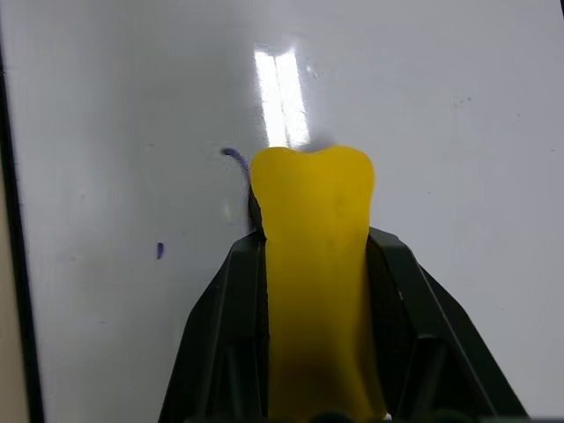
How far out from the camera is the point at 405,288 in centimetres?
6.7

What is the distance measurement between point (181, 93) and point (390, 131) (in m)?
0.07

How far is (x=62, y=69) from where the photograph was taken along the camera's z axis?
4.18 inches

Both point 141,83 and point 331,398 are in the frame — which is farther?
point 141,83

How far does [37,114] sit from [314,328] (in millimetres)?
102

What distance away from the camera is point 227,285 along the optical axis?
0.07m

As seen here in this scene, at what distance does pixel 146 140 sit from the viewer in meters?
0.11

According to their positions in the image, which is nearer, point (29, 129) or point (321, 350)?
point (321, 350)

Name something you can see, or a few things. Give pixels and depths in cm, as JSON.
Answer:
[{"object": "small dash", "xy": [159, 250], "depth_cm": 10.9}]

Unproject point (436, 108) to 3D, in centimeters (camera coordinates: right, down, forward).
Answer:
(5.8, -3.7, 12.6)

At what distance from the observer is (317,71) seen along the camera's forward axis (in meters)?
0.12

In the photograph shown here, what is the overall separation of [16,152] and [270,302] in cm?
9.0

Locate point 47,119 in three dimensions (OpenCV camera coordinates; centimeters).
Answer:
(-7.1, -2.8, 10.5)

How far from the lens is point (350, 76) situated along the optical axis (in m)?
0.12

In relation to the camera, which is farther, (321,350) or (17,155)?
(17,155)

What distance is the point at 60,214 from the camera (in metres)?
0.10

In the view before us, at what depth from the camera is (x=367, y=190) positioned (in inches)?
3.48
